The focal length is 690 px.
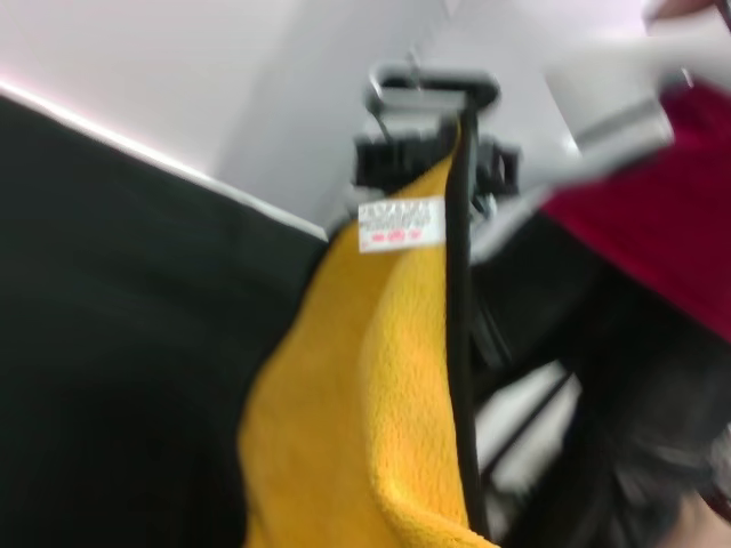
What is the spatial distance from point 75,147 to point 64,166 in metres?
0.049

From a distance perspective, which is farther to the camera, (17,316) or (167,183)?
(167,183)

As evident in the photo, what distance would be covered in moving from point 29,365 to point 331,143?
0.469 meters

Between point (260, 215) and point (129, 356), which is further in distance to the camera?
point (260, 215)

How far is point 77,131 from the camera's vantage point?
807 millimetres

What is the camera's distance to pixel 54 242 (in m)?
0.633

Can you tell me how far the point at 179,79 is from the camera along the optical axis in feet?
2.553

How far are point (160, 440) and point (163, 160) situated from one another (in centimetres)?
39.7

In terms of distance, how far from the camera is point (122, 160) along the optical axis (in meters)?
0.812

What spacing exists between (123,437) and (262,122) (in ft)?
1.439

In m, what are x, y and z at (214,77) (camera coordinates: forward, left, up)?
(0.786, 0.161, 0.225)

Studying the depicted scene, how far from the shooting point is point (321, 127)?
0.852 metres

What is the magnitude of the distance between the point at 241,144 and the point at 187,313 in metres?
0.264

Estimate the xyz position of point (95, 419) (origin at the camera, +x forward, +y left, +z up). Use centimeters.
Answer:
(51.5, 19.3, -10.5)

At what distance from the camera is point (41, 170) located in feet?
2.333

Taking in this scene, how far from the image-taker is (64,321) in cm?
56.9

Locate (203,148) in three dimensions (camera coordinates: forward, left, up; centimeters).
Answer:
(82.7, 18.2, 15.2)

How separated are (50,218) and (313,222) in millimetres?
348

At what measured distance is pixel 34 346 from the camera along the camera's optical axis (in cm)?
53.4

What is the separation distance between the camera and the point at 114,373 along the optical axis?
55.6cm

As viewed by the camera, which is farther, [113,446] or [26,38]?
[26,38]
